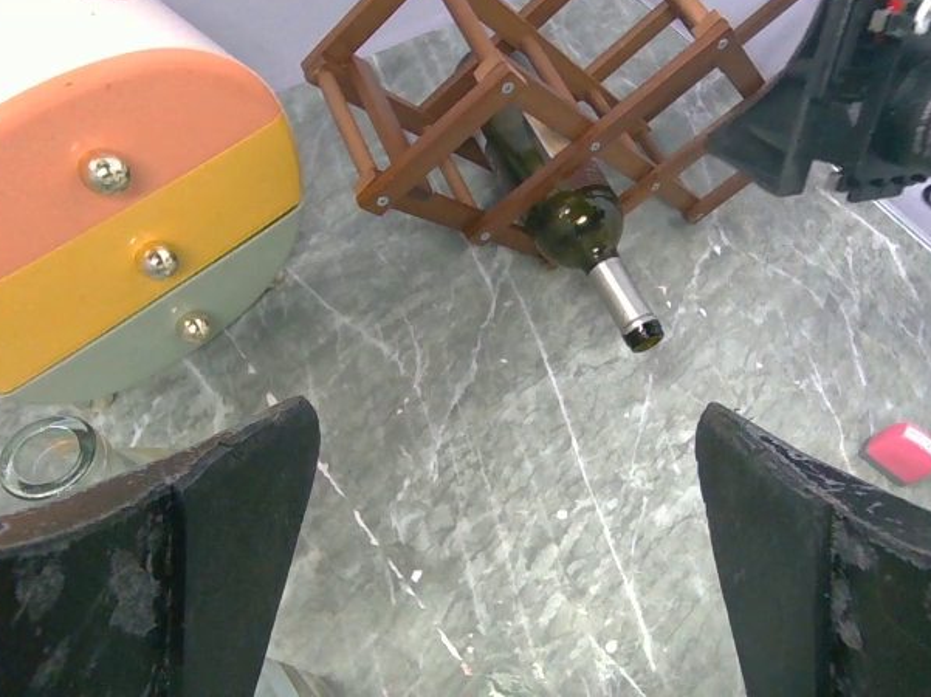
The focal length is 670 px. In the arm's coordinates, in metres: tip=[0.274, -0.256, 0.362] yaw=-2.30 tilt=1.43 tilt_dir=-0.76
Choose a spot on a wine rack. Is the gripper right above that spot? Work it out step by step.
Wine rack: at (491, 84)
Spot straight below the gripper: (435, 619)
Offset right in the image ≈ 0.001 m
Offset up in the image ≈ 0.246 m
Image right, in the arm's axes = (cos(yaw), sin(yaw)) = (cos(-2.30), sin(-2.30)) = (-0.666, -0.746)
Image up, in the arm's axes = (-sin(yaw), cos(yaw)) = (0.746, -0.666)
Move = offset right · image right + offset up · image up = 0.001 · (-0.666, -0.746) + 0.246 · (0.746, -0.666) = (0.183, -0.165) m
Goal = tip + move = (0.274, -0.256) + (0.183, -0.165) = (0.457, -0.421) m
Length of the move = √(0.183² + (-0.165)²) = 0.246 m
Lined up (within 0.02 m)? 0.246 ≥ 0.02, so no
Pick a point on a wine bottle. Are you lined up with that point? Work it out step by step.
Wine bottle: at (573, 223)
Spot straight below the gripper: (435, 619)
Offset right in the image ≈ 0.078 m
Offset up in the image ≈ 0.264 m
Image right, in the arm's axes = (cos(yaw), sin(yaw)) = (cos(-2.30), sin(-2.30)) = (-0.666, -0.746)
Image up, in the arm's axes = (-sin(yaw), cos(yaw)) = (0.746, -0.666)
Move = offset right · image right + offset up · image up = 0.078 · (-0.666, -0.746) + 0.264 · (0.746, -0.666) = (0.145, -0.234) m
Goal = tip + move = (0.274, -0.256) + (0.145, -0.234) = (0.419, -0.490) m
Length of the move = √(0.145² + (-0.234)²) = 0.275 m
Lined up (within 0.02 m)? 0.275 ≥ 0.02, so no
